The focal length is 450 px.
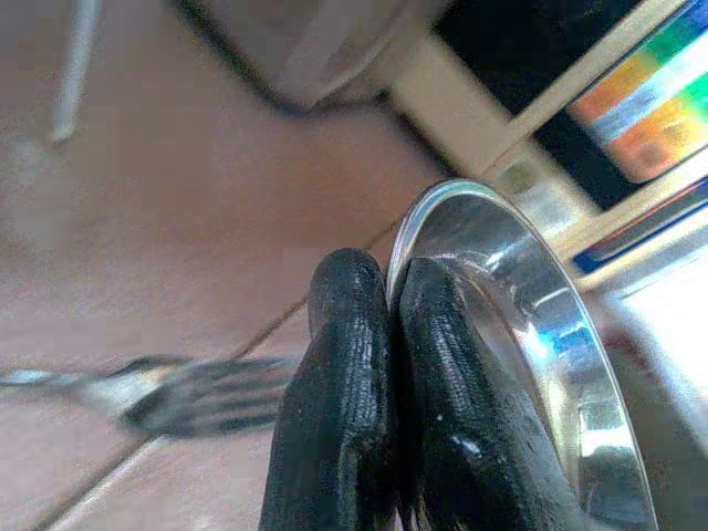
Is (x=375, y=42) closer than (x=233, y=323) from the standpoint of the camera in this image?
No

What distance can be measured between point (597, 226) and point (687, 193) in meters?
0.05

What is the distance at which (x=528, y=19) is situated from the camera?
25.2 cm

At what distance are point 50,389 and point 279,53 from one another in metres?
0.17

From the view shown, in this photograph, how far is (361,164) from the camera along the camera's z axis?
0.26 m

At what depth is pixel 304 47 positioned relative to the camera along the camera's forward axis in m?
0.21

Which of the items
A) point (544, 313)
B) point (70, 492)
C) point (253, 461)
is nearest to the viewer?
point (70, 492)

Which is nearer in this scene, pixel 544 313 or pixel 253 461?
pixel 253 461

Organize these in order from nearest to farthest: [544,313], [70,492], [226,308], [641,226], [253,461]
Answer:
[70,492] → [253,461] → [226,308] → [544,313] → [641,226]

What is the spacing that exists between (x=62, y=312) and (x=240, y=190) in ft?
0.28

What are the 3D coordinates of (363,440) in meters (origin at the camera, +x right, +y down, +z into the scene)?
(0.001, 0.022, 0.056)

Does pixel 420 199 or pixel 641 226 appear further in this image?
pixel 641 226

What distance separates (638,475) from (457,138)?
0.21m

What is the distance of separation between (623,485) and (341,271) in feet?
0.54

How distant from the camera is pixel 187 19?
22.4 centimetres

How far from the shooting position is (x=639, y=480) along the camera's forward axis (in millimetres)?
173

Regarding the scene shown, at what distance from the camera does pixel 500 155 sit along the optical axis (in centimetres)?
29.3

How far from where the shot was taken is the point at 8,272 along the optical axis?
0.384 feet

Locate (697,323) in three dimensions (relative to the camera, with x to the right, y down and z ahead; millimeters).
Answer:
(345, 56, 447)

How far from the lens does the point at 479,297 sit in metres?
0.19

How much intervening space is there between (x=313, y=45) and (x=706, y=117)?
21.7cm

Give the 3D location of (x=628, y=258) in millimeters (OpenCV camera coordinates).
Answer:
(184, -7, 298)

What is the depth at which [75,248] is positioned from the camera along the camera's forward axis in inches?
5.17
